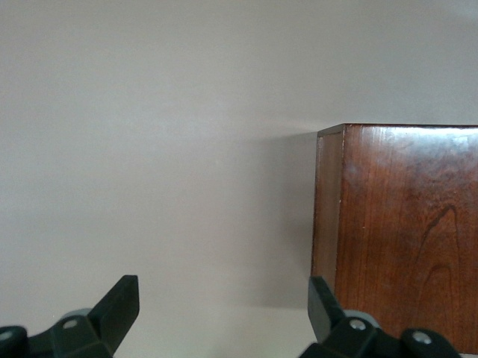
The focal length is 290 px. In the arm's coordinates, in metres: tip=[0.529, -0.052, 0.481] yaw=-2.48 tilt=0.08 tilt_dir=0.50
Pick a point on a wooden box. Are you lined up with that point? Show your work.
Wooden box: at (396, 249)
Going straight down, the gripper lands at: (255, 193)
Error right in the image ≈ 0.216 m
Error up in the image ≈ -0.062 m
Image right, in the arm's axes = (cos(yaw), sin(yaw)) = (cos(-2.48), sin(-2.48)) = (-0.789, -0.614)
Image up, in the arm's axes = (-sin(yaw), cos(yaw)) = (0.614, -0.789)
Move = error right × image right + error up × image up = 0.216 × (-0.789, -0.614) + (-0.062) × (0.614, -0.789) = (-0.208, -0.084) m
New position = tip + move = (0.529, -0.052) + (-0.208, -0.084) = (0.321, -0.136) m
Distance to move = √((-0.208)² + (-0.084)²) = 0.224 m
Lined up (within 0.02 m)? 0.224 ≥ 0.02, so no
